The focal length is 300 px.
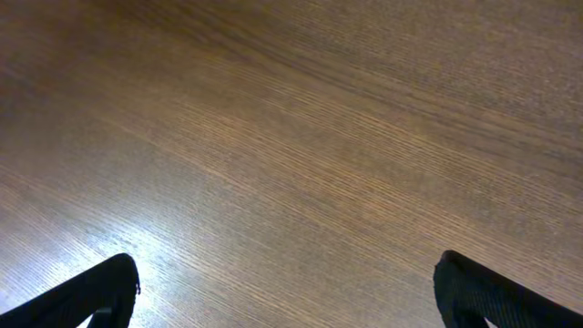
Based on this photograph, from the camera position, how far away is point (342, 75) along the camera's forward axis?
0.242 m

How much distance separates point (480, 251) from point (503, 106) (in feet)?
0.354

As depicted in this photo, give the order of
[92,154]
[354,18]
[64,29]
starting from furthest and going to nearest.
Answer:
1. [64,29]
2. [92,154]
3. [354,18]

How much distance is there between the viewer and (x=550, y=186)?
207 mm

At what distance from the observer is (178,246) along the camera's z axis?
0.251 m

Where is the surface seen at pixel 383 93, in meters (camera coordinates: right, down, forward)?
(0.073, -0.057, 0.235)

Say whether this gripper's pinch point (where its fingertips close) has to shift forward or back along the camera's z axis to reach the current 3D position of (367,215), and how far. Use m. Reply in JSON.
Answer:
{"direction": "forward", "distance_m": 0.131}

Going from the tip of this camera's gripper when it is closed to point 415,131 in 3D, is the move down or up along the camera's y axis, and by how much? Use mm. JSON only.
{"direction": "up", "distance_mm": 59}

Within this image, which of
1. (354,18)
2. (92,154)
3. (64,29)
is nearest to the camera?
(354,18)

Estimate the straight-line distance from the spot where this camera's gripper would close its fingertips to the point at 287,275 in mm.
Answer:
147

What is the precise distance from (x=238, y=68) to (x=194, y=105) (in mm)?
51

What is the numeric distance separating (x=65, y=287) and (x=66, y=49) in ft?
1.053

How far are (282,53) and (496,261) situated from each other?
22.9 centimetres

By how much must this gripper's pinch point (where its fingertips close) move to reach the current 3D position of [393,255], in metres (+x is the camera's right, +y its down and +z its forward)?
(0.076, 0.034, 0.125)

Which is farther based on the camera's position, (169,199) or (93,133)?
(93,133)

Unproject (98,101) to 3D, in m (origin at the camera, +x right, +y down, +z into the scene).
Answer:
(-0.186, -0.061, 0.282)

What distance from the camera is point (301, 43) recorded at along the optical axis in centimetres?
25.2

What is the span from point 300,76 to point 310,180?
0.287ft

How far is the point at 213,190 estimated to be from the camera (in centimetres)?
25.1

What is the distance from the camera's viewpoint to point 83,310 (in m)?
0.069

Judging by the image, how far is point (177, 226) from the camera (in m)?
0.253

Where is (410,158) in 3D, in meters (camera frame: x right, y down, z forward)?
(0.090, -0.005, 0.226)

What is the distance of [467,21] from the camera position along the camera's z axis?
0.229 meters

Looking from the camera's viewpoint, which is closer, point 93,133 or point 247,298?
point 247,298

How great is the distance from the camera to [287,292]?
0.231 meters

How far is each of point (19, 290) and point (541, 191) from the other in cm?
44.6
